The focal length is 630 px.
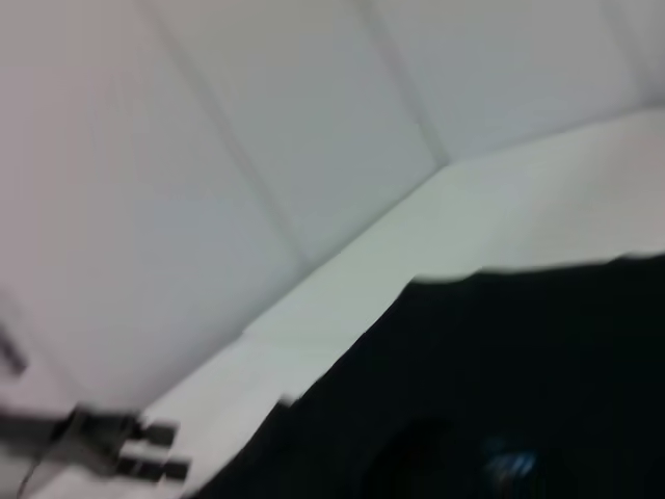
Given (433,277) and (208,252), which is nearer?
(433,277)

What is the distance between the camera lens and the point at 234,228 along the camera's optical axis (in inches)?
38.95

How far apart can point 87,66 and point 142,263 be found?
0.283 meters

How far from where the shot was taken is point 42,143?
2.756 ft

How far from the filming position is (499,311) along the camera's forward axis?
1.979 feet

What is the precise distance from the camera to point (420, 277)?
2.598 ft

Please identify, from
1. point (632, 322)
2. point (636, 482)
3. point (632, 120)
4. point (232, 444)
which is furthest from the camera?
point (632, 120)

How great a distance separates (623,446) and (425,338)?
0.267 metres

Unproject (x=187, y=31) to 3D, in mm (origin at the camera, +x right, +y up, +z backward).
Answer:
(-231, 335, -968)

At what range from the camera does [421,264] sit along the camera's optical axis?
32.65 inches

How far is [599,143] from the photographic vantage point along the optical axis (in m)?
0.920

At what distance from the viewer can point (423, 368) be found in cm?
57.2

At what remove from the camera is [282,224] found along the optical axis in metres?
1.040

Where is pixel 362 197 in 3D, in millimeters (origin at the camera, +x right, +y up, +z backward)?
(42, 98, -1141)

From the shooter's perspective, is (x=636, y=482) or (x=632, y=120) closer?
(x=636, y=482)

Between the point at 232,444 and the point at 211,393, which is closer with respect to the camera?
the point at 232,444

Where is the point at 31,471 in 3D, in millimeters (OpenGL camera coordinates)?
(-393, -282, -812)

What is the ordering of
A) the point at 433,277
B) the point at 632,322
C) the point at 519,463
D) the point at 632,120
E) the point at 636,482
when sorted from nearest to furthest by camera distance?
the point at 636,482 → the point at 519,463 → the point at 632,322 → the point at 433,277 → the point at 632,120

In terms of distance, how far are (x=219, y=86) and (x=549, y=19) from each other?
0.521m

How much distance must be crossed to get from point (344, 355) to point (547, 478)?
1.061 feet

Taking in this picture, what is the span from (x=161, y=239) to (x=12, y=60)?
29.9 cm

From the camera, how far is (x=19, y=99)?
2.716 feet

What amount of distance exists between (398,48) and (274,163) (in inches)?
13.61
